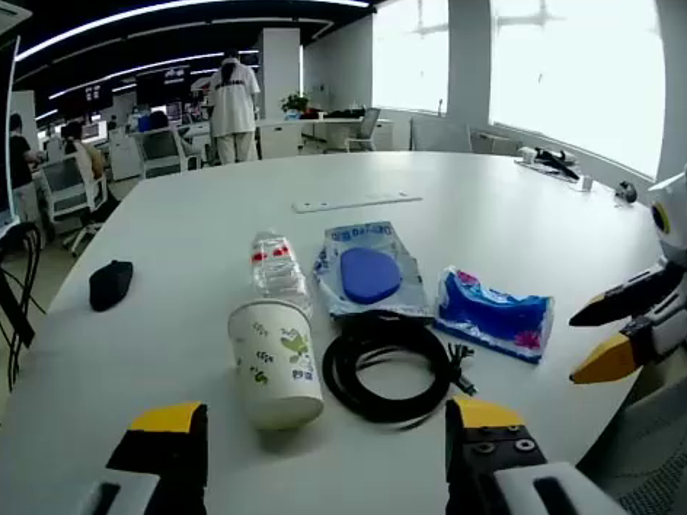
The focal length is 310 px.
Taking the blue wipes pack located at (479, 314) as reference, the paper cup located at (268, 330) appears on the left side in the photo.
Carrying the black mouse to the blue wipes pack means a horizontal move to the right in the frame.
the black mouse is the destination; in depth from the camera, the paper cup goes farther
